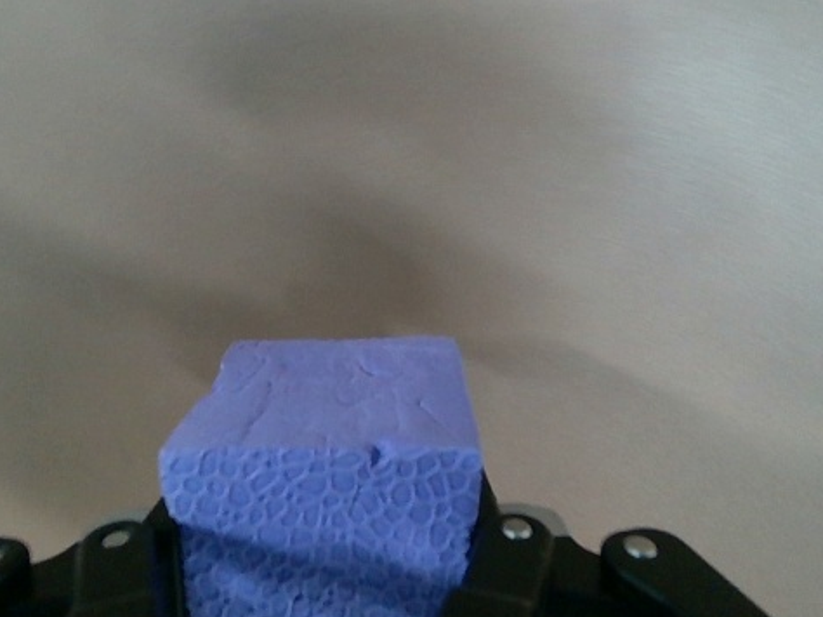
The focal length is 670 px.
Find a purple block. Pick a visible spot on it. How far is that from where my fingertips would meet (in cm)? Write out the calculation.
Where the fingertips would meet: at (338, 466), depth ≈ 16.4 cm
Purple block: at (322, 478), depth ≈ 11.7 cm
Ahead = object depth - fingertip depth = 11.7 - 16.4 = -4.7 cm
Right of the fingertips ≈ 0.0 cm
Down from the fingertips ≈ -1.5 cm
Straight-line distance = √(ahead² + right² + down²) = √((-4.7)² + 0.0² + (-1.5)²) = 4.9 cm
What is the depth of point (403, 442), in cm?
11.8
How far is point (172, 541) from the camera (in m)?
0.12
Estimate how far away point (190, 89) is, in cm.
21.9
